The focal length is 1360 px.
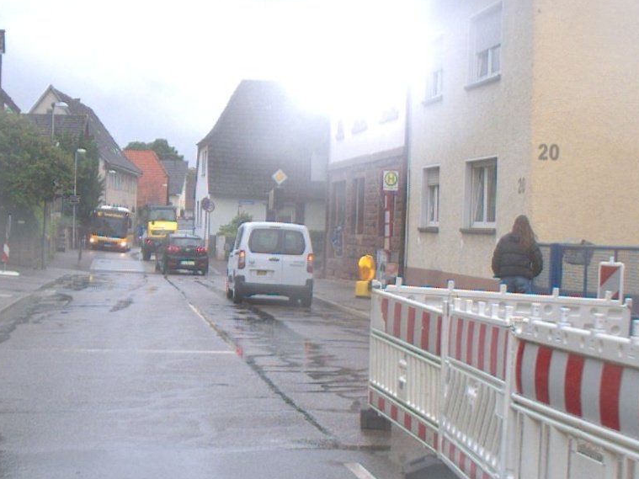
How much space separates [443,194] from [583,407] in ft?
82.9

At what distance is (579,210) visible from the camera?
82.1 ft

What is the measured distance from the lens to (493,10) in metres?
28.1

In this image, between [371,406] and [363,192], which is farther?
[363,192]

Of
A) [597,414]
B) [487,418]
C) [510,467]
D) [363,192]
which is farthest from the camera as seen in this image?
[363,192]

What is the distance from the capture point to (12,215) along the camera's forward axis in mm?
46332

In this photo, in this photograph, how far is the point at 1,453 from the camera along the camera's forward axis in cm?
945

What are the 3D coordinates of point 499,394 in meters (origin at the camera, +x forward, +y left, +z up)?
(7.48, -0.96, -0.80)

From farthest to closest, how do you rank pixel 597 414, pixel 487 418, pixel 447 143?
1. pixel 447 143
2. pixel 487 418
3. pixel 597 414

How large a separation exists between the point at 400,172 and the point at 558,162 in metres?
10.2

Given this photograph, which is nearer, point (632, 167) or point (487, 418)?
point (487, 418)

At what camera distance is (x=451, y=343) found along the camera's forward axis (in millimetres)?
9097

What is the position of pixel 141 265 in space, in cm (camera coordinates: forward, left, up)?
(5056, 664, -94)

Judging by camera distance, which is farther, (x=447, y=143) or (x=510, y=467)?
(x=447, y=143)

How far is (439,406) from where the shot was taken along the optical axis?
9.33 meters

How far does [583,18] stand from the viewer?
2498 cm

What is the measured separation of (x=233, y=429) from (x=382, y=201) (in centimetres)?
2782

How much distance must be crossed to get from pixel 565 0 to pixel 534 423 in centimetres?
1922

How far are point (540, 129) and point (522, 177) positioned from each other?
3.18ft

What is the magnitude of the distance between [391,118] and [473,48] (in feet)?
26.5

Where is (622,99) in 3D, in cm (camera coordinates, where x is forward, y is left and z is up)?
(2511, -539, 239)

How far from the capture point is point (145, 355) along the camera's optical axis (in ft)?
55.5

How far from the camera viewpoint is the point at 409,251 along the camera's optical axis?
34436 millimetres
